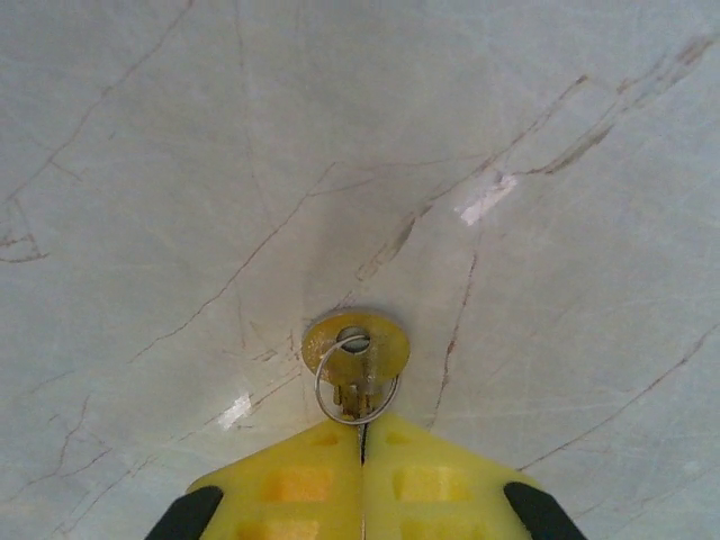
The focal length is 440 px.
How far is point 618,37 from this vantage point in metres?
0.065

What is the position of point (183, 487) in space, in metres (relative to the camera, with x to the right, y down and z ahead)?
(-0.038, 0.048, 0.097)

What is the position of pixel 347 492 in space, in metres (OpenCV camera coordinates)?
(-0.001, 0.032, 0.063)

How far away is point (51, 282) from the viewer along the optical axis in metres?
0.073

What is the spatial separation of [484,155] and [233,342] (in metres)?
0.055

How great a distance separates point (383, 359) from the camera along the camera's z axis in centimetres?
8.5

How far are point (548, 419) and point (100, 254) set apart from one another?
96mm

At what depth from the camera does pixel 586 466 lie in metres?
0.107

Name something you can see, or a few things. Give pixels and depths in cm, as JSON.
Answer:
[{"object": "desk", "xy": [170, 169], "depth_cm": 6.7}, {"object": "key", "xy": [354, 349], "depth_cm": 8.4}]

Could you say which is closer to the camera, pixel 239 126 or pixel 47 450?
pixel 239 126

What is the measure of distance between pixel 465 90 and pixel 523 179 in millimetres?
18

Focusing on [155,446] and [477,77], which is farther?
[155,446]

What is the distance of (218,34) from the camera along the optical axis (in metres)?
0.060

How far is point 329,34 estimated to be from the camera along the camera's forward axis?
6.1 cm

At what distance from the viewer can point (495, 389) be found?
9.3 centimetres

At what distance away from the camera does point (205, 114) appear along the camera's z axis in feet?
0.211

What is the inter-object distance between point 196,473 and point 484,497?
0.211 ft
